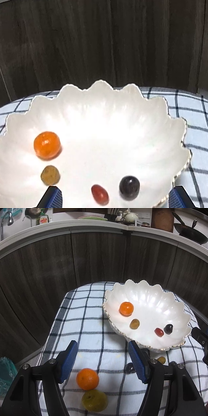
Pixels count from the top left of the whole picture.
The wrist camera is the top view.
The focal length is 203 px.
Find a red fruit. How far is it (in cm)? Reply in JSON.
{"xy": [100, 194], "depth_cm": 24.6}
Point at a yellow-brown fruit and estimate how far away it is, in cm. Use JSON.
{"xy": [50, 174], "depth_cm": 26.7}
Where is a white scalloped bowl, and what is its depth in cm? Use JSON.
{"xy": [113, 117], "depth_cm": 36.1}
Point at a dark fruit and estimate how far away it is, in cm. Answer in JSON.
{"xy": [129, 187], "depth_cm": 24.3}
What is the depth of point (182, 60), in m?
0.563
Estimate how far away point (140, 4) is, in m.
0.559
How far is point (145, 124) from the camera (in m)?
0.331
